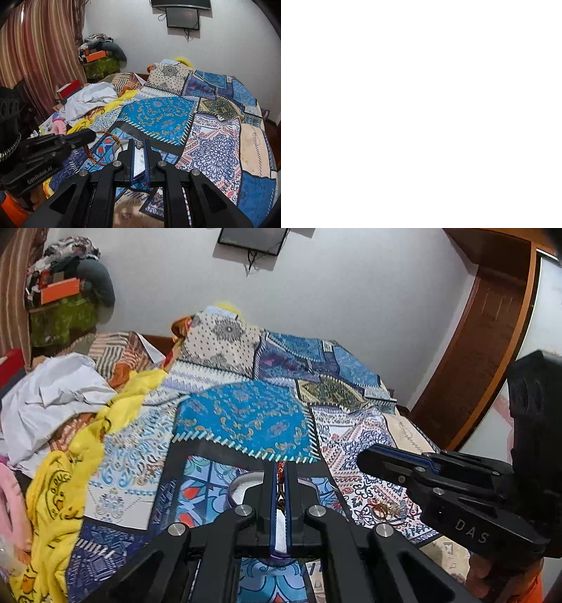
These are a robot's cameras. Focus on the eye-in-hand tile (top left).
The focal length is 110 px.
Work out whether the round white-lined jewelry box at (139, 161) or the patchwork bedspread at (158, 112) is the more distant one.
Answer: the patchwork bedspread
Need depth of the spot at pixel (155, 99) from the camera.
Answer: 39.3 centimetres
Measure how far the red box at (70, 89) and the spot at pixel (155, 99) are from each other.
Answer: 101.6 centimetres
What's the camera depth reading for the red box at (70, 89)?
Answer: 99.4 centimetres
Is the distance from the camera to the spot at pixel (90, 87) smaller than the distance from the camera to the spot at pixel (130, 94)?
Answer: no
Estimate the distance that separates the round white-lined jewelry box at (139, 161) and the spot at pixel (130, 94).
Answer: 44.7 centimetres
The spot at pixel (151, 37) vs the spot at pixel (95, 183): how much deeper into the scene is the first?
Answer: 112.3 centimetres
